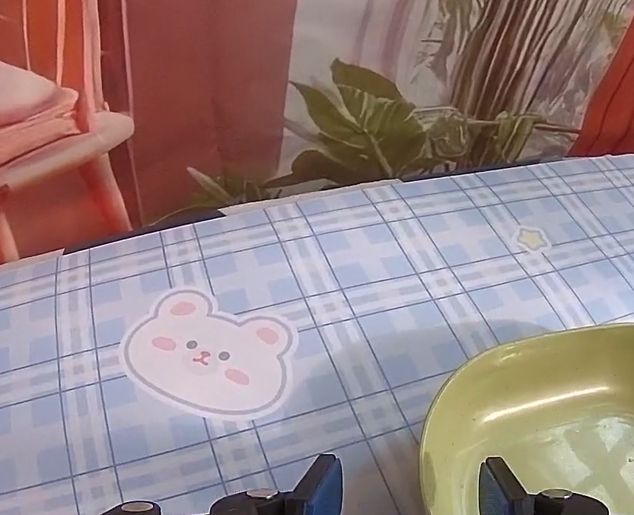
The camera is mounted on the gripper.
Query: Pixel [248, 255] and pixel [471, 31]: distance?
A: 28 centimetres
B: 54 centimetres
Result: A
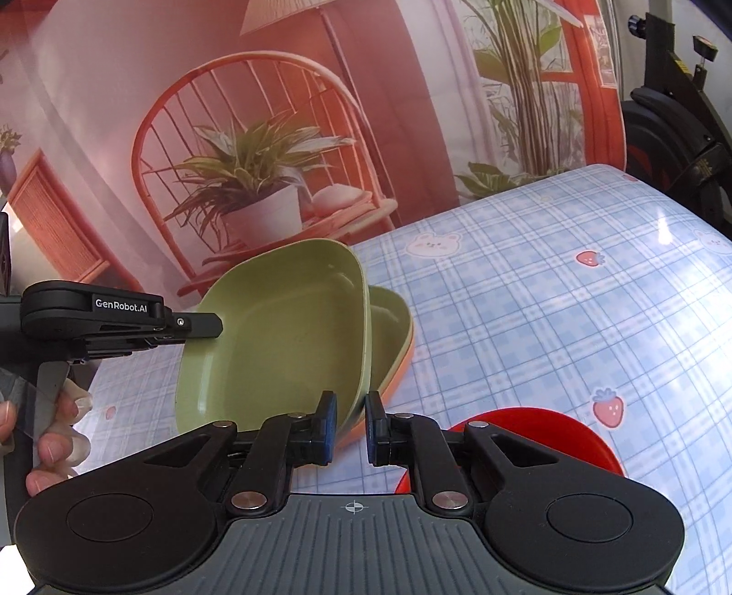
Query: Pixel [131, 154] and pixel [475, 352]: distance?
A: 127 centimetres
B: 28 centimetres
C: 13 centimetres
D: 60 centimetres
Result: D
